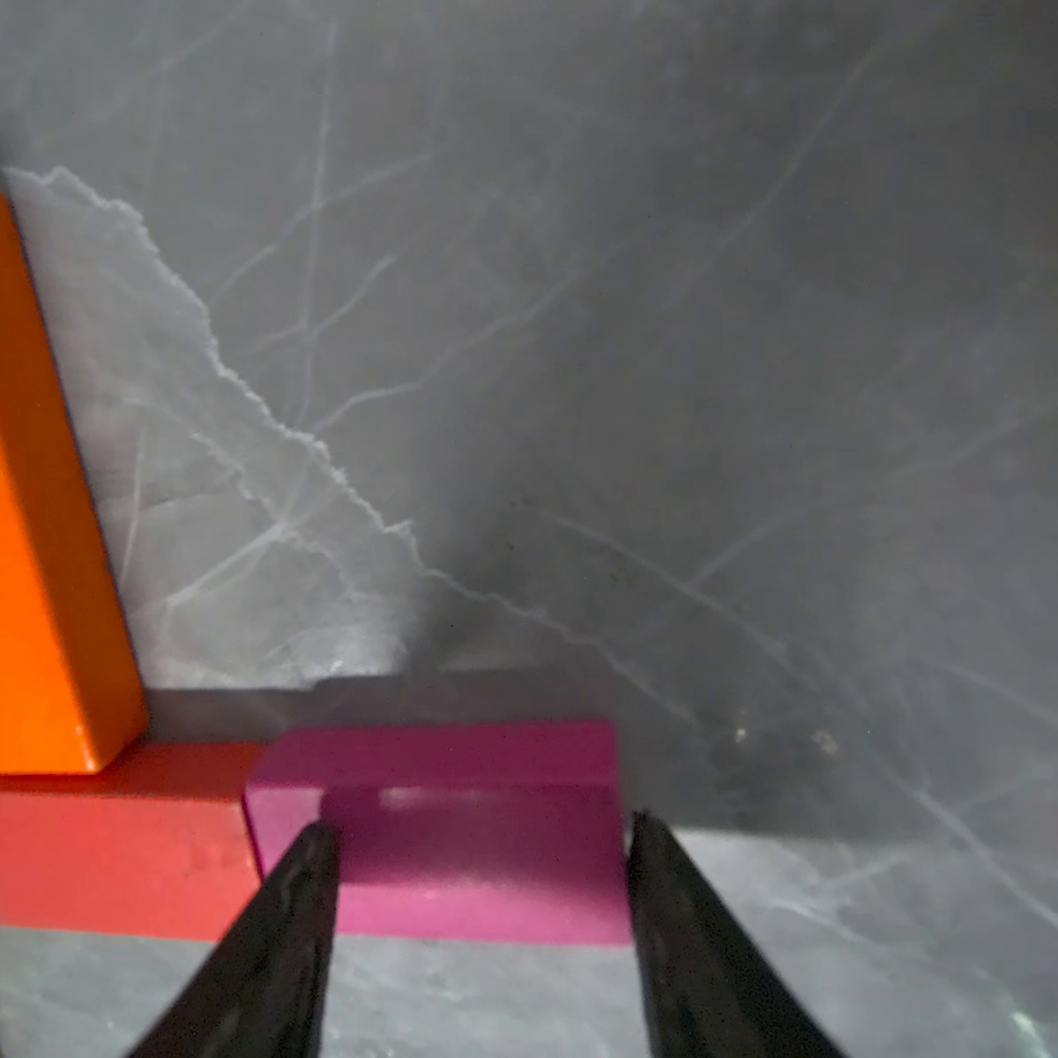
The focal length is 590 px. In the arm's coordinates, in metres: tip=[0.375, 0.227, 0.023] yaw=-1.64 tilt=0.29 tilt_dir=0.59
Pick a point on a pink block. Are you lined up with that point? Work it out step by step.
Pink block: at (478, 817)
Going straight down, the gripper lands at: (461, 857)
Offset right in the image ≈ 0.003 m
Offset up in the image ≈ 0.009 m
Image right, in the arm's axes = (cos(yaw), sin(yaw)) = (cos(-1.64), sin(-1.64)) = (-0.069, -0.998)
Image up, in the arm's axes = (-sin(yaw), cos(yaw)) = (0.998, -0.069)
Move = offset right * image right + offset up * image up = 0.003 * (-0.069, -0.998) + 0.009 * (0.998, -0.069) = (0.009, -0.004) m
New position = tip + move = (0.375, 0.227) + (0.009, -0.004) = (0.384, 0.223) m
Distance to move = sqrt(0.009^2 + (-0.004)^2) = 0.010 m
Lined up (within 0.02 m)? 0.010 < 0.02, so yes
